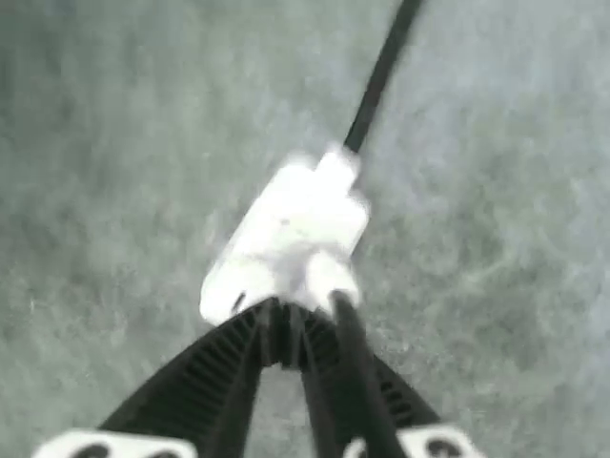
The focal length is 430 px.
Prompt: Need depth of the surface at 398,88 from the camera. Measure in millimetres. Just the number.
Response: 128

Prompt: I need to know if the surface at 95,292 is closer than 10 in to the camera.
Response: yes

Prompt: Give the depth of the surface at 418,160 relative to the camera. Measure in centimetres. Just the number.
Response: 13.4

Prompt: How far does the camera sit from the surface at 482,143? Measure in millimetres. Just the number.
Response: 135

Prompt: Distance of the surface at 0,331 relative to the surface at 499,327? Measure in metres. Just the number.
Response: 0.162

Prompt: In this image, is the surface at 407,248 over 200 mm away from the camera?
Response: no

